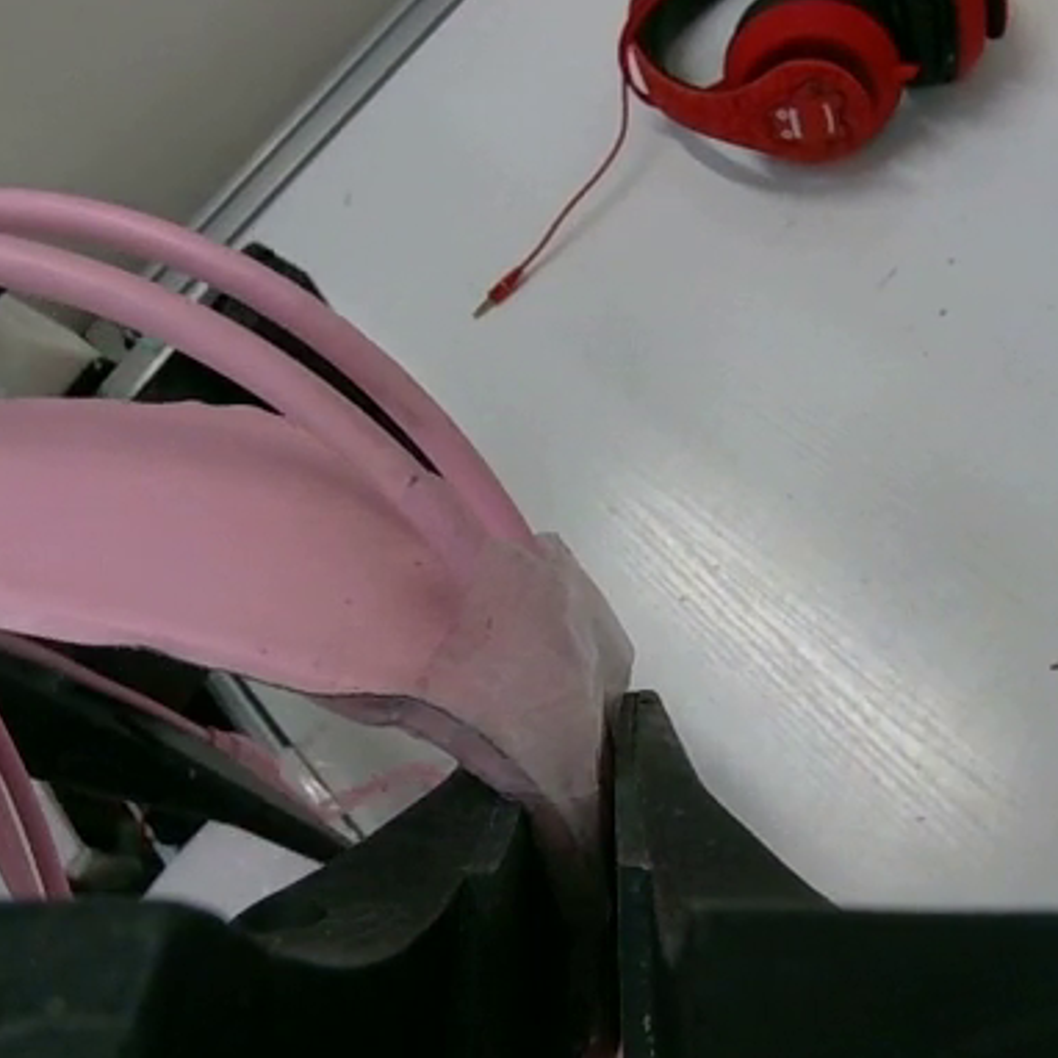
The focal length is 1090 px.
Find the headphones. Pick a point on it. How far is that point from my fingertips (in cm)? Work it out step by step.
Where the fingertips would meet: pixel (587, 713), depth ~ 14.9 cm
Headphones: pixel (823, 54), depth ~ 51.0 cm
Ahead = object depth - fingertip depth = 51.0 - 14.9 = 36.1 cm
Right of the fingertips ~ 9.7 cm
Down from the fingertips ~ -26.4 cm
Straight-line distance = sqrt(ahead**2 + right**2 + down**2) = sqrt(36.1**2 + 9.7**2 + (-26.4)**2) = 45.8 cm
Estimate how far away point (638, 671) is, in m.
0.52
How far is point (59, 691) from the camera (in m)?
0.26
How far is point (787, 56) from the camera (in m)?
0.51
